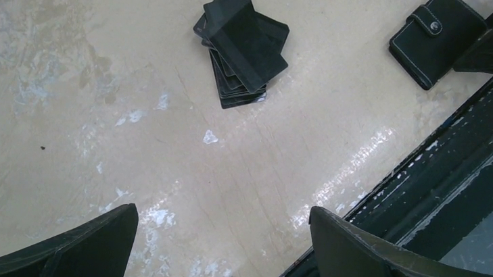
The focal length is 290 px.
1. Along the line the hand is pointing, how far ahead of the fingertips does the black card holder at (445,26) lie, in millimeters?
Roughly 275 mm.
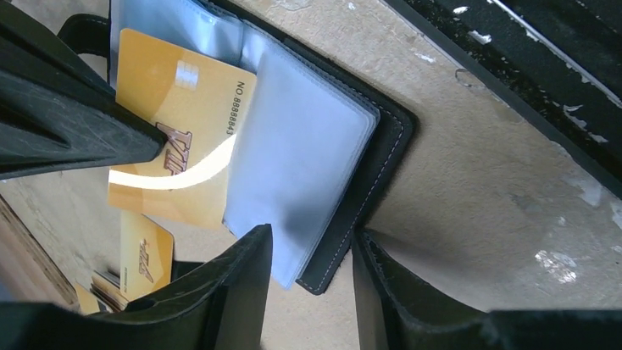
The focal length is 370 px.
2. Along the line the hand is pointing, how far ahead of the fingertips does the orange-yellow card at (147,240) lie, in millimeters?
Roughly 54 mm.
